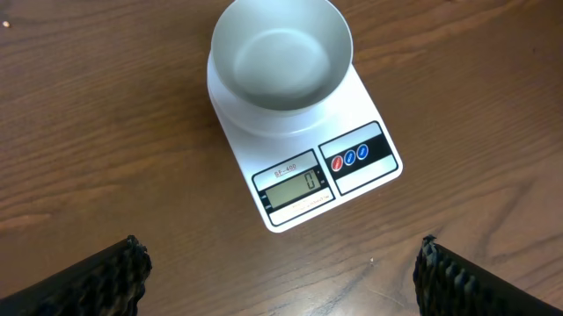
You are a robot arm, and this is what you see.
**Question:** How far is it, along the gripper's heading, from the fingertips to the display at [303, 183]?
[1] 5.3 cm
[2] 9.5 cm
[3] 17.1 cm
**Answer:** [3]

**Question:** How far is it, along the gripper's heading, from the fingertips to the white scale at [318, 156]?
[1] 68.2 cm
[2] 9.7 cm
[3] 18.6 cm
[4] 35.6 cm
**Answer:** [3]

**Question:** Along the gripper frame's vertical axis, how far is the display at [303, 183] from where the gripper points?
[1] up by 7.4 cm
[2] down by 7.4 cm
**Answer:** [2]

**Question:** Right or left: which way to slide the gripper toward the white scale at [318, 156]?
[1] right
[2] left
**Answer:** [1]

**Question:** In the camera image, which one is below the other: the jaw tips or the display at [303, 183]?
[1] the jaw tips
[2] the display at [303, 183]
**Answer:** [1]

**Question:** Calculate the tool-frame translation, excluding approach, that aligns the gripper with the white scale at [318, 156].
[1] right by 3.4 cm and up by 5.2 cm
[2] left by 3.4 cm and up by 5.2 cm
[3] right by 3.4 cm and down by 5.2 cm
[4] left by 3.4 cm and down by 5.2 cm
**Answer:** [3]

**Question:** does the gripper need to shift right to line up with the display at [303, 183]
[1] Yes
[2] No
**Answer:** [1]

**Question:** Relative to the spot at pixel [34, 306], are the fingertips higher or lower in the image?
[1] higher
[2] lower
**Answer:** [1]

